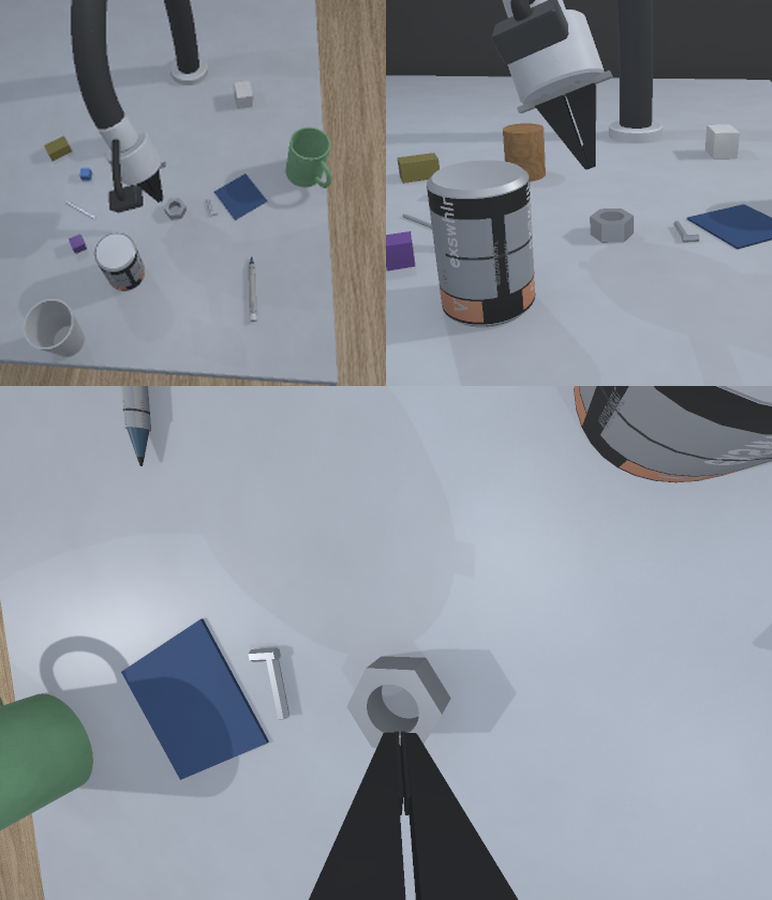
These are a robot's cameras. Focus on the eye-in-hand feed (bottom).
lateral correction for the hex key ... left
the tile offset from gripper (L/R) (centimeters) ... left 11.3
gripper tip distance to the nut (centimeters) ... 5.8
